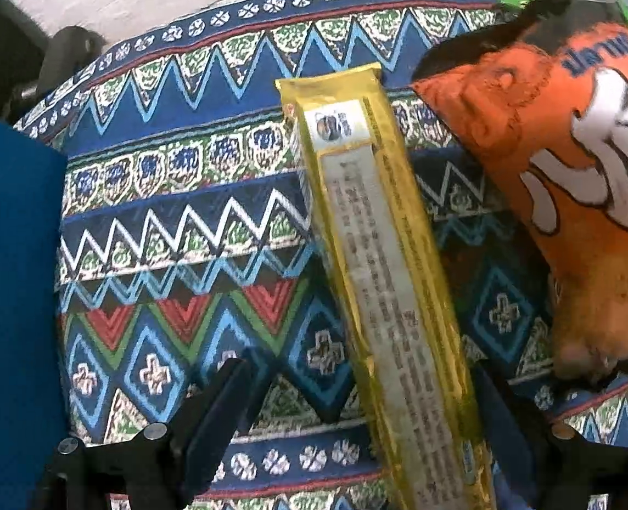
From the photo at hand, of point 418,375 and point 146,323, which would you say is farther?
point 146,323

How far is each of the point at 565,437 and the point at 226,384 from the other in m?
0.10

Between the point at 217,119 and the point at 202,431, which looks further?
the point at 217,119

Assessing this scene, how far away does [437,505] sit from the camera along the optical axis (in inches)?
3.27

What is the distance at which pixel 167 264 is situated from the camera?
0.416 feet

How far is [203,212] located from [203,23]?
0.10 metres

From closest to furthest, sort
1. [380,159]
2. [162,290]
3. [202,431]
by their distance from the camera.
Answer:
[202,431]
[380,159]
[162,290]

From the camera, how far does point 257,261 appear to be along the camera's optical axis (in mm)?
128

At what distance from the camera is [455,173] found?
0.13 metres

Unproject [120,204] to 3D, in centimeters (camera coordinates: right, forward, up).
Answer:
(-8.6, 13.1, 2.3)

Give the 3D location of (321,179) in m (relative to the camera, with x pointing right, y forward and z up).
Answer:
(0.002, 0.106, 0.024)

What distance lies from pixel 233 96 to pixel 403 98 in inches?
2.95

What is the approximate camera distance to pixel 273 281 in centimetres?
12.6

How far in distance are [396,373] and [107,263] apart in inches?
4.82

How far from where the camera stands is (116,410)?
0.11m

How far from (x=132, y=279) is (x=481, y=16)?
0.20 m

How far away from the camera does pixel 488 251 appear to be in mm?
122

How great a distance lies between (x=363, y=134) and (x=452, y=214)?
50 millimetres

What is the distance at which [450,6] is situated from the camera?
12.5 cm

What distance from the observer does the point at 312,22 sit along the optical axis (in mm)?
134

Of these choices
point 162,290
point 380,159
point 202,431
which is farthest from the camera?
point 162,290

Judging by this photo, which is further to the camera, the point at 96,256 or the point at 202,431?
the point at 96,256

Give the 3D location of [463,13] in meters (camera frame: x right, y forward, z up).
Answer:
(0.069, 0.125, 0.124)
